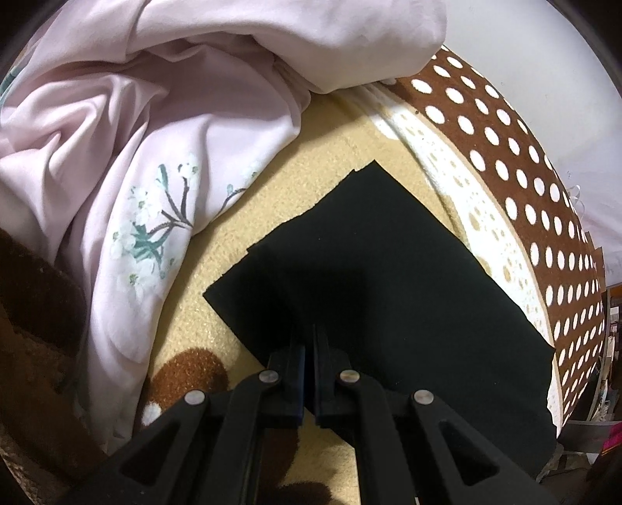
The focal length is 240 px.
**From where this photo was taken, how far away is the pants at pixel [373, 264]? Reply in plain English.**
154 millimeters from the camera.

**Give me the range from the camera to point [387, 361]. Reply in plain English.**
Its depth is about 143 millimeters.

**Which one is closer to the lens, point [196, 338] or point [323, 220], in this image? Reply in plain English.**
Point [196, 338] is nearer.

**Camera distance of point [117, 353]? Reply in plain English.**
Looks like 88 millimeters.

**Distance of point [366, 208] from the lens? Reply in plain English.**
Maybe 164 millimeters.

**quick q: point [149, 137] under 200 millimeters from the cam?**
yep

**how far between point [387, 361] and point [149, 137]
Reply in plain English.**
It's about 202 millimeters.

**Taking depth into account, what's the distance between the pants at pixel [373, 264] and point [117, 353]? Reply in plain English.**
162 millimeters or so.

